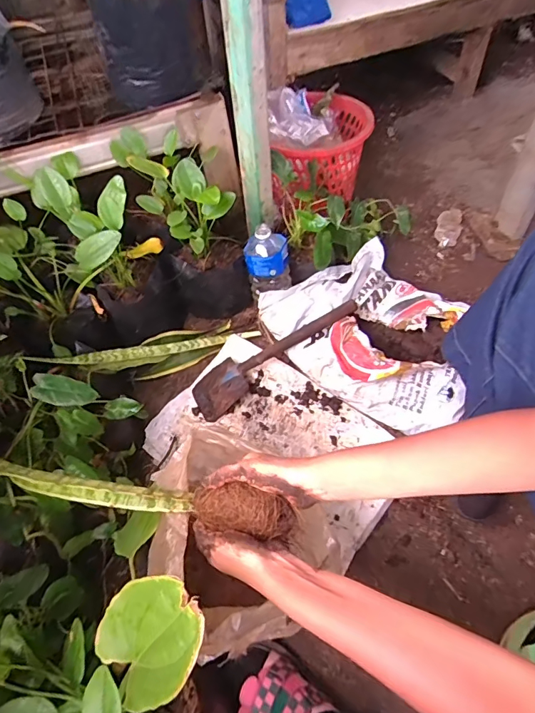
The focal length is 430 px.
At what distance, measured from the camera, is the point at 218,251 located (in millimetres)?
957

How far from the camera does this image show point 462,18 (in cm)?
117.2

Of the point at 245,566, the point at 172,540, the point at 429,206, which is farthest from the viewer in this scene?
the point at 429,206

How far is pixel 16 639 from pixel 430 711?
0.43 metres

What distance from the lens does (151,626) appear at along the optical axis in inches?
14.50

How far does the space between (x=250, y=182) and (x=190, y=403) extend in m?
0.48

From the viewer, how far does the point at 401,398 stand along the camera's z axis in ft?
2.65

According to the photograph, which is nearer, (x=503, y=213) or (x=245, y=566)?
(x=245, y=566)

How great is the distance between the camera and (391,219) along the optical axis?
41.89 inches

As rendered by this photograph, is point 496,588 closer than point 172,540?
No

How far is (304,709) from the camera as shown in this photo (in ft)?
1.76

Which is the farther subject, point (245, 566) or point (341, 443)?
point (341, 443)

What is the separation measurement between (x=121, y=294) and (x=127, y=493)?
48.4 centimetres

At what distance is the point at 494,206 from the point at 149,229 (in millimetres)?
894

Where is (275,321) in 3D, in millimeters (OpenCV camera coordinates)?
(18, -77, 929)

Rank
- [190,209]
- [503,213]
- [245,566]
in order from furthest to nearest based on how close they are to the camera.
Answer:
1. [503,213]
2. [190,209]
3. [245,566]

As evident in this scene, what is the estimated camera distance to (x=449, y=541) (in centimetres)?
71.4

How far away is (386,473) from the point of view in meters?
0.43

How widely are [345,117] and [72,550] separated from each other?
1.09m

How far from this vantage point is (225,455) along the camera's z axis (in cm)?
63.2

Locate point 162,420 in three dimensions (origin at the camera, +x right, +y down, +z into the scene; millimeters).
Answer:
(-215, 130, 874)

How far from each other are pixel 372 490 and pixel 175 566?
230 millimetres

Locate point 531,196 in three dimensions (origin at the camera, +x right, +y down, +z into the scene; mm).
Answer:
(587, -357, 955)
